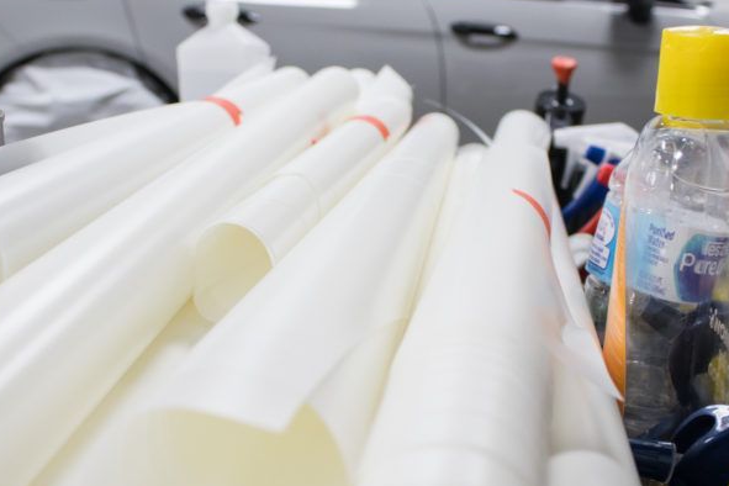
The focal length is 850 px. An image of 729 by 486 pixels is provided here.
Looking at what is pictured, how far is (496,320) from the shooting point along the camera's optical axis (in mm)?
451

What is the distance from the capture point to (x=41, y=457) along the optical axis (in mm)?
396

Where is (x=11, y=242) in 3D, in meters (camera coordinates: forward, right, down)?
(0.50, -0.21, 0.00)

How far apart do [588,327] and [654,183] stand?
13 cm

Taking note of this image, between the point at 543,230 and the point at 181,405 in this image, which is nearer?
the point at 181,405

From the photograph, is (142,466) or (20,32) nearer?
(142,466)

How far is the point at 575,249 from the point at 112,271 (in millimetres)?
613

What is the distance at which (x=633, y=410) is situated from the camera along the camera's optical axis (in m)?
0.67

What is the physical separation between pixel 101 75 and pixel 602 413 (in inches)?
99.7

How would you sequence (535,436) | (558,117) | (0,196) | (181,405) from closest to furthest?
(181,405) < (535,436) < (0,196) < (558,117)

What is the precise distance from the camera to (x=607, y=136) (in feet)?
3.65

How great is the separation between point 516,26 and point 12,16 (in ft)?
5.30

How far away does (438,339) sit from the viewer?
1.44 feet

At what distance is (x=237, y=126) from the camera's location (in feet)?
2.75

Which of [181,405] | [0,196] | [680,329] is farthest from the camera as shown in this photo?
[680,329]

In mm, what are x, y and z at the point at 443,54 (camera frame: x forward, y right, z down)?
(2790, 256, -613)

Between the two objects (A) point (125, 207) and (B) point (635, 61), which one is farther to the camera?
(B) point (635, 61)

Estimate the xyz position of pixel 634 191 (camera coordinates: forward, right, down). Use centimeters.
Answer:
(66, 21, -4)

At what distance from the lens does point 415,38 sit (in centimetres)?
278

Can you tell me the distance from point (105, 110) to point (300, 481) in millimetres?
2519

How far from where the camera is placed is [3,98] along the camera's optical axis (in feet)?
9.02

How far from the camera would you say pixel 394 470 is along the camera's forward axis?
349mm

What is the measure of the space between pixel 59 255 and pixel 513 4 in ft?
8.35
